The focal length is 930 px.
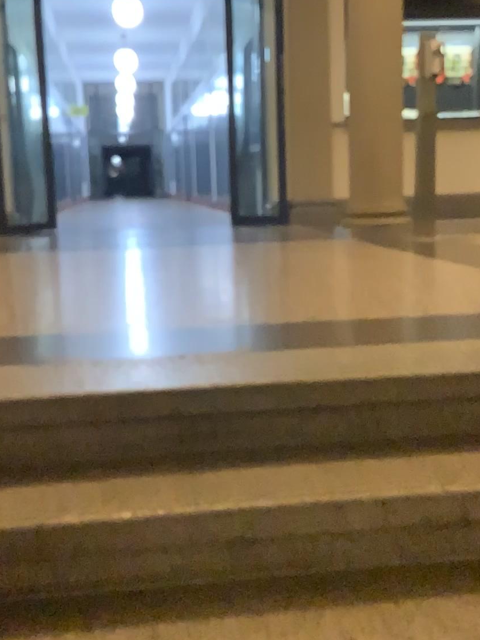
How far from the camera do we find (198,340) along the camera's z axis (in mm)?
2398

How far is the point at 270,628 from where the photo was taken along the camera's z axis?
1520 millimetres

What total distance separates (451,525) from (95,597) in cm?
68

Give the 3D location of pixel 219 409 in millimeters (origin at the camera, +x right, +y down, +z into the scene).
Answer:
(-44, 193, 2002)

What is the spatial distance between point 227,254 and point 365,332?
2138mm

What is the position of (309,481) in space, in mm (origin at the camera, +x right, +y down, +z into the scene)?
(132, 308, 1761)

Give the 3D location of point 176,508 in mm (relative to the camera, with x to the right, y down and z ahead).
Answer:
(-115, 341, 1685)

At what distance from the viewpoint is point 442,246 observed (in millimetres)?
4460

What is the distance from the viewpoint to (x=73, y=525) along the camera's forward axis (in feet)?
5.46

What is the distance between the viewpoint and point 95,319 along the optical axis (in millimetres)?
2805

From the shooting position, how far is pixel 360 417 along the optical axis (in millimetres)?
2048

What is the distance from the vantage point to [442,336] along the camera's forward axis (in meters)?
2.32

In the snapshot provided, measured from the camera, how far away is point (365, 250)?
445 centimetres

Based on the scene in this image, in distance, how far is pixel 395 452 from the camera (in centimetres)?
195
